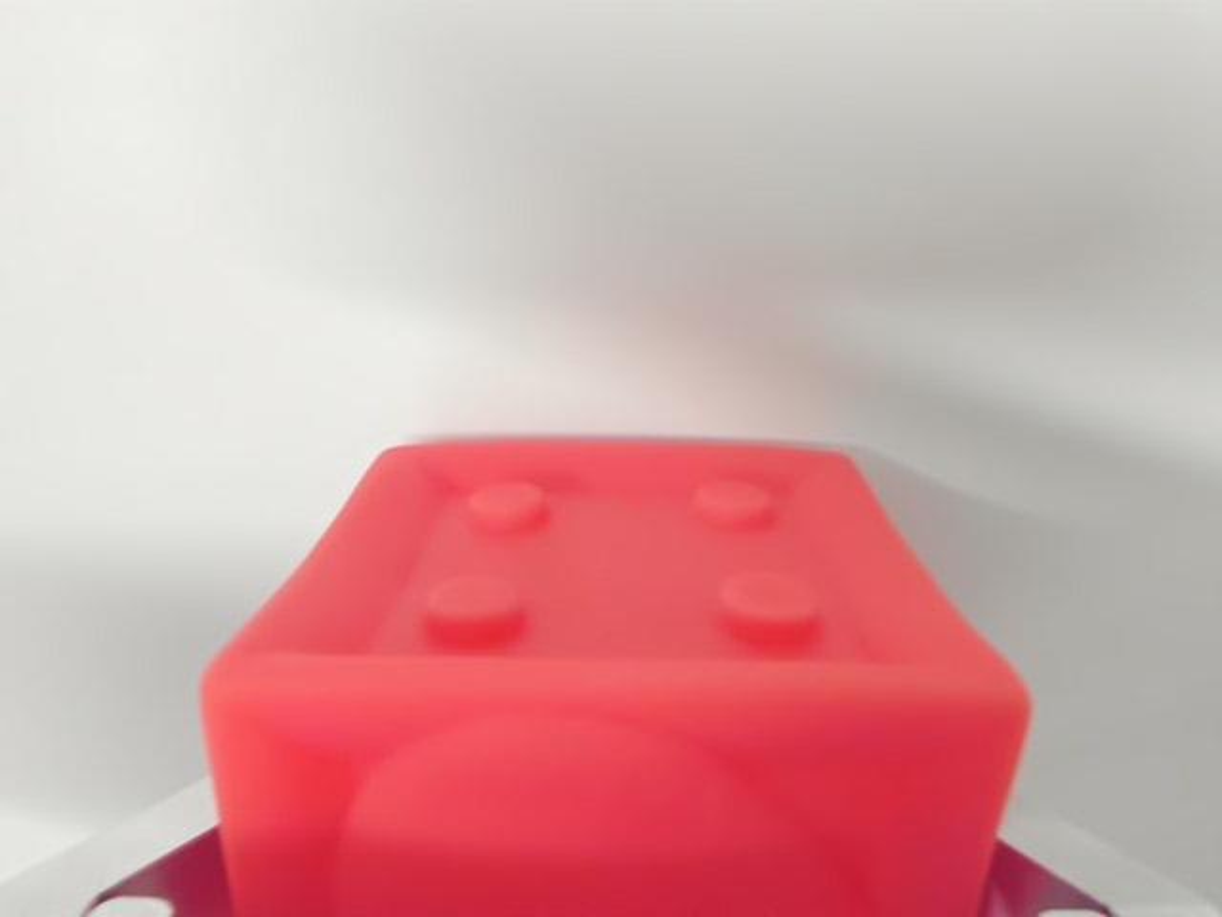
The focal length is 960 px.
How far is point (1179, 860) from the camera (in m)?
0.134
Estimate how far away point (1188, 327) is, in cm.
11.2
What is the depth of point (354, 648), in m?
0.070
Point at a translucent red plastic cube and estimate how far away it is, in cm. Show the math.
Pixel: (562, 679)
Opposite edges: (207, 678), (1014, 678)
Apparent span = 1014 - 207 = 807 px
Real span ≈ 5.7 cm
Distance = focal length * real span / apparent span = 960 * 5.7 / 807 = 6.8 cm
